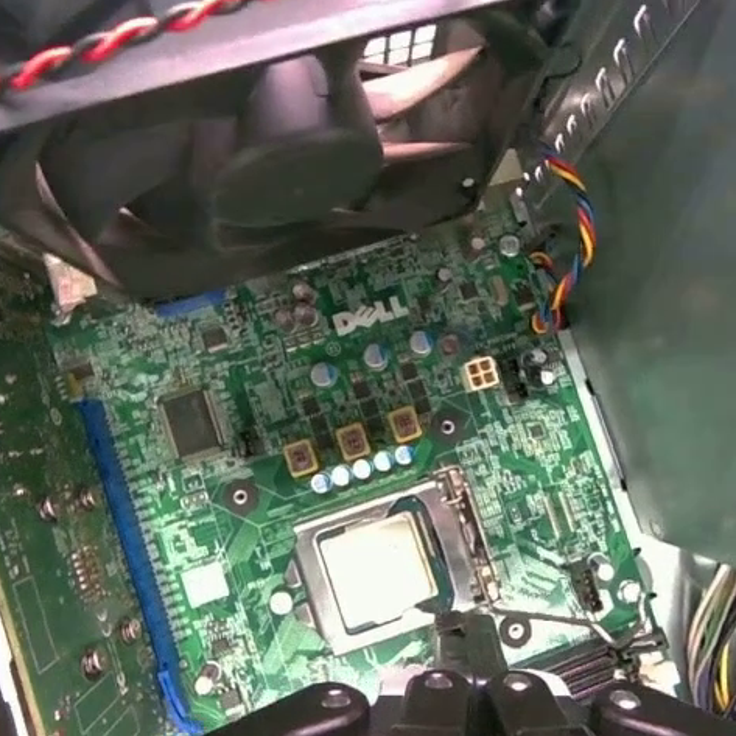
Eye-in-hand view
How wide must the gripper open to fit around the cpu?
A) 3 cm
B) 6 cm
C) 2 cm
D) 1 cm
A) 3 cm
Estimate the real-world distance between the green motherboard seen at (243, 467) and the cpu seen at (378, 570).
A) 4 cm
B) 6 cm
B) 6 cm
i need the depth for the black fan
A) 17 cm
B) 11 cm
B) 11 cm
